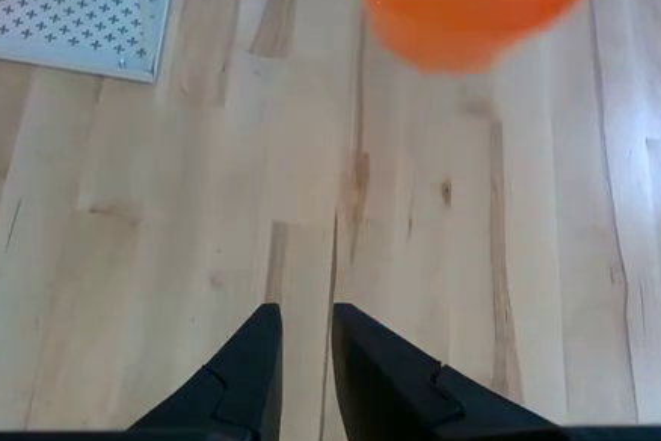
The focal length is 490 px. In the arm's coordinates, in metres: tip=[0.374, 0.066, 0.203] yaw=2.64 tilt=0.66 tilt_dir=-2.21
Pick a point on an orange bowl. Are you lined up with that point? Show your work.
Orange bowl: pixel (471, 12)
Where the gripper would land if it went straight down: (251, 372)
Error right in the picture ≈ 0.111 m
Error up in the picture ≈ 0.189 m
Picture right, in the arm's axes = (cos(yaw), sin(yaw)) = (cos(2.64), sin(2.64)) = (-0.877, 0.481)
Picture up, in the arm's axes = (-sin(yaw), cos(yaw)) = (-0.481, -0.877)
Move = error right × picture right + error up × picture up = 0.111 × (-0.877, 0.481) + 0.189 × (-0.481, -0.877) = (-0.188, -0.112) m
Target = tip + move = (0.374, 0.066) + (-0.188, -0.112) = (0.186, -0.046) m
Distance to move = √((-0.188)² + (-0.112)²) = 0.219 m
Lined up (within 0.02 m)? 0.219 ≥ 0.02, so no
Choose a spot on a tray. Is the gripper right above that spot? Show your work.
Tray: pixel (49, 21)
Where the gripper would land if it went straight down: (251, 372)
Error right in the picture ≈ -0.151 m
Error up in the picture ≈ 0.240 m
Picture right, in the arm's axes = (cos(yaw), sin(yaw)) = (cos(2.64), sin(2.64)) = (-0.877, 0.481)
Picture up, in the arm's axes = (-sin(yaw), cos(yaw)) = (-0.481, -0.877)
Move = error right × picture right + error up × picture up = -0.151 × (-0.877, 0.481) + 0.240 × (-0.481, -0.877) = (0.017, -0.283) m
Target = tip + move = (0.374, 0.066) + (0.017, -0.283) = (0.391, -0.217) m
Distance to move = √(0.017² + (-0.283)²) = 0.284 m
Lined up (within 0.02 m)? 0.284 ≥ 0.02, so no
